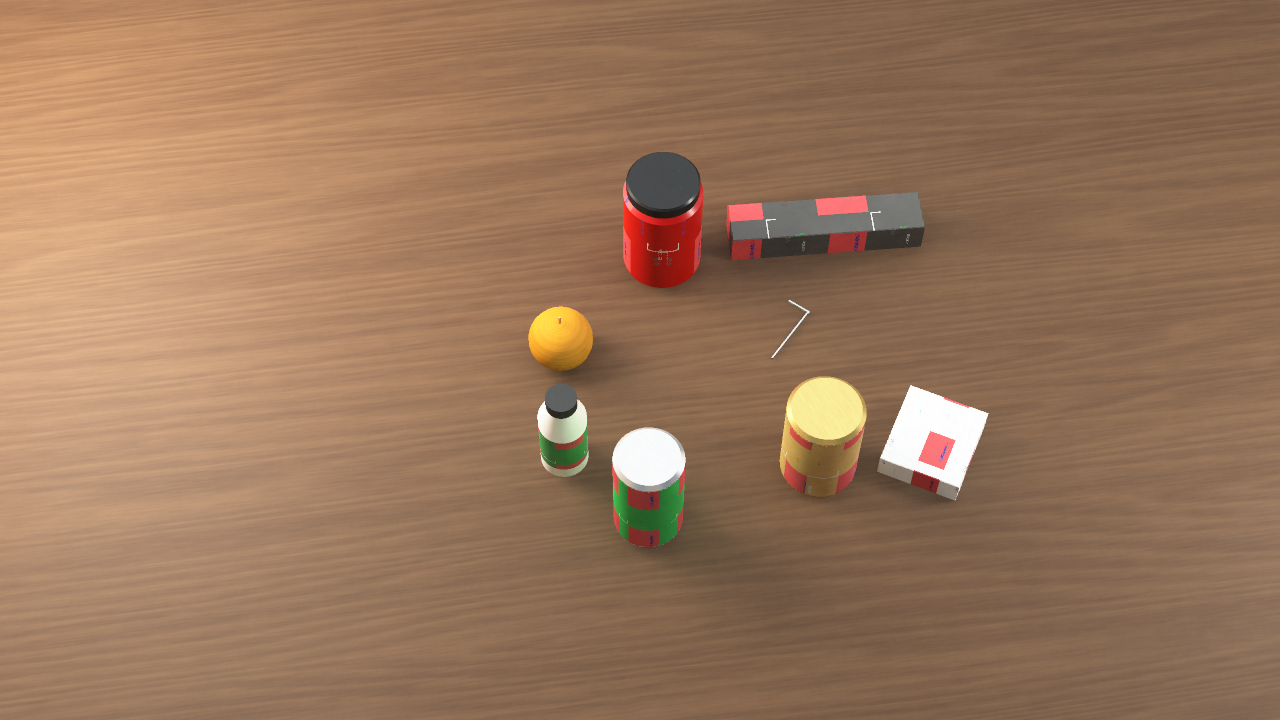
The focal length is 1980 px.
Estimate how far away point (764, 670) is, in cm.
180.8
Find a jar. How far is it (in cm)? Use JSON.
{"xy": [662, 219], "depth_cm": 192.2}
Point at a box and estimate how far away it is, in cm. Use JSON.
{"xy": [825, 225], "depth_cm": 202.1}
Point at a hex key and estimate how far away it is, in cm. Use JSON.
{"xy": [793, 330], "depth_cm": 199.5}
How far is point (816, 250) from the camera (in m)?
2.04
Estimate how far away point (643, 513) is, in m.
1.81
